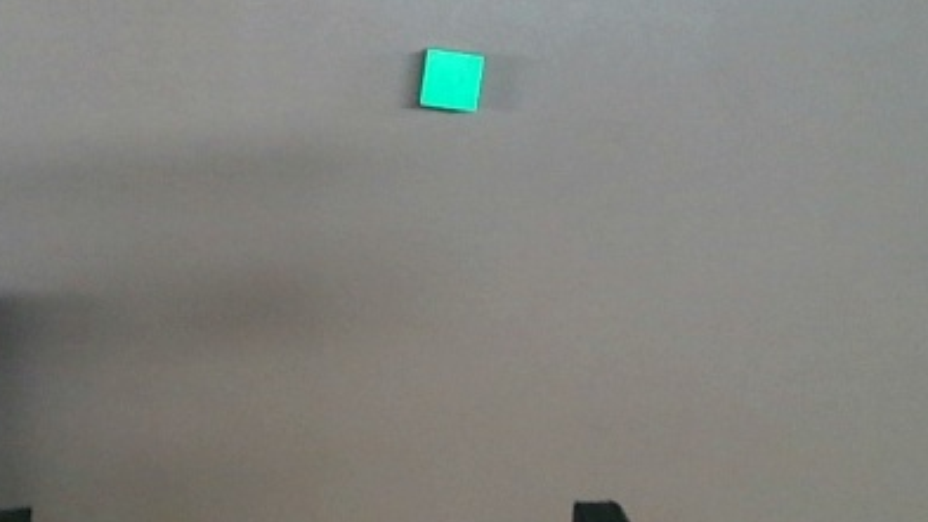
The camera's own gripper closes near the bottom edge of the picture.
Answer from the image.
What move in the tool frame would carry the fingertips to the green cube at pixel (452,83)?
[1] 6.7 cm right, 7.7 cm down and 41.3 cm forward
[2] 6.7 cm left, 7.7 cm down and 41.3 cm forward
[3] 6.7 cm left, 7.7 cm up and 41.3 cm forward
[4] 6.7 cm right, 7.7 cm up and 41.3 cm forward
4
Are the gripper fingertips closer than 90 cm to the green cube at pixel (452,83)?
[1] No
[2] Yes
2
